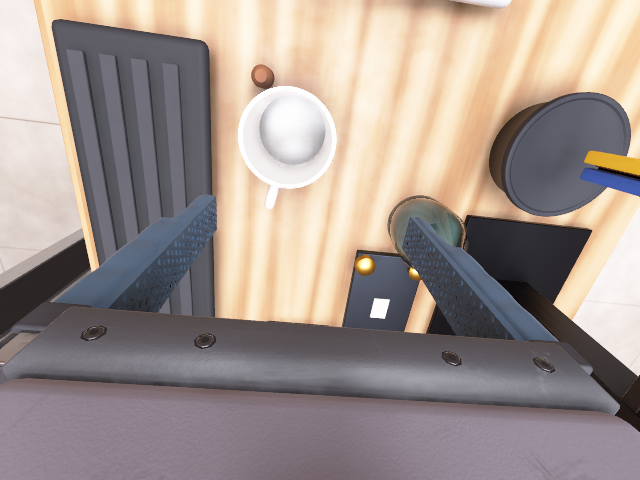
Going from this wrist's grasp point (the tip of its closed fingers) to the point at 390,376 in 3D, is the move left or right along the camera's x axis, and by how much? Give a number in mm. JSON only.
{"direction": "right", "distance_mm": 20}

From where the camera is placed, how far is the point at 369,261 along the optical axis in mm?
416

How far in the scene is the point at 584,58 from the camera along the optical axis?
1.128 feet

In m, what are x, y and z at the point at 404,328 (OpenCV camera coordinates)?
(0.134, 0.141, 0.485)

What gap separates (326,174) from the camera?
0.39 metres

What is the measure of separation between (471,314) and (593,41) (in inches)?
15.95

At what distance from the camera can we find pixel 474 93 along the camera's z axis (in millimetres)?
356

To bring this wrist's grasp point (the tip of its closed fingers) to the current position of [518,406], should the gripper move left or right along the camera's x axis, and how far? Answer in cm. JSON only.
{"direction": "right", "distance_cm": 4.8}

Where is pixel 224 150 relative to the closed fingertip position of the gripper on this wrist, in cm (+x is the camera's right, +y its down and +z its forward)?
(-11.3, -9.8, 16.6)

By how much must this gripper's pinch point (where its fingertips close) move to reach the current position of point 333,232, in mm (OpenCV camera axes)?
(23, 1, 216)

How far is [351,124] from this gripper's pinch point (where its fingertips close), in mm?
207

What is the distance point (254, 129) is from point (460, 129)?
0.25 metres

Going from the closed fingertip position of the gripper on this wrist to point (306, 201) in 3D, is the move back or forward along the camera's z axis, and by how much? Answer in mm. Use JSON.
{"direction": "forward", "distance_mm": 196}

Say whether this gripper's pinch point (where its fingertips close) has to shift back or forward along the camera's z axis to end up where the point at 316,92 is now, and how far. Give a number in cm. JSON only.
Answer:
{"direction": "forward", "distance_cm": 14.2}

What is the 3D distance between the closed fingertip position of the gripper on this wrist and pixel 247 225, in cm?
22.9

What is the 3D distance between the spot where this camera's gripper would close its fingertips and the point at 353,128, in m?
0.21

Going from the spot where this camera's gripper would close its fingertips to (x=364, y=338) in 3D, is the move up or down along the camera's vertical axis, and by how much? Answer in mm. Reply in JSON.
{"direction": "down", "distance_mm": 36}

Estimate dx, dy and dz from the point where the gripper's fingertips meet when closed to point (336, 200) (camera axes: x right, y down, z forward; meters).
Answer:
(0.026, -0.041, 0.197)

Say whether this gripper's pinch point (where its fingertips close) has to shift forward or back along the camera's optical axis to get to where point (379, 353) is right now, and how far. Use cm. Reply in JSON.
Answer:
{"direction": "back", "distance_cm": 13.5}

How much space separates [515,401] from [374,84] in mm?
354
